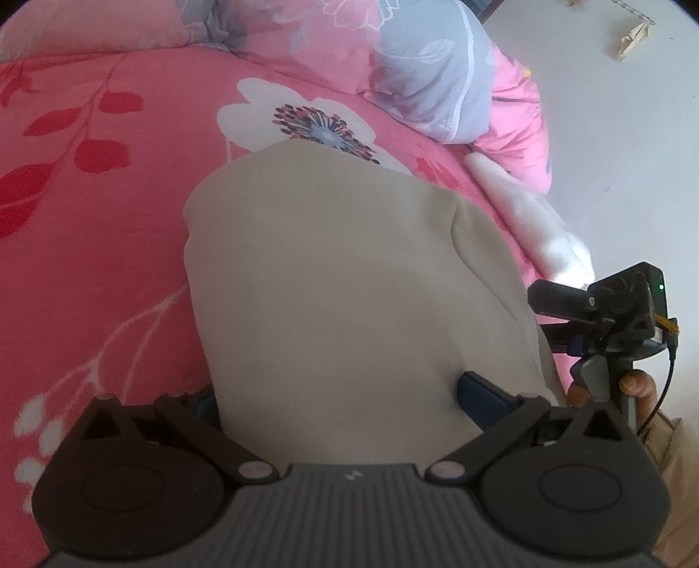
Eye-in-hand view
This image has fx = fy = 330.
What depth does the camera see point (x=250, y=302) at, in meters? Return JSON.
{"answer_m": 0.121}
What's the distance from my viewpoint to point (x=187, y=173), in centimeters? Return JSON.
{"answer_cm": 20.2}
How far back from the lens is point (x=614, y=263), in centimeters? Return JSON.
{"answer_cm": 107.6}
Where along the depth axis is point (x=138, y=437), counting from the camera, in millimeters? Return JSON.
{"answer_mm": 63}
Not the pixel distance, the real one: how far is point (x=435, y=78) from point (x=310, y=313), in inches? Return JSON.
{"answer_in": 18.8}
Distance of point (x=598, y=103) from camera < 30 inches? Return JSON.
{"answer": false}
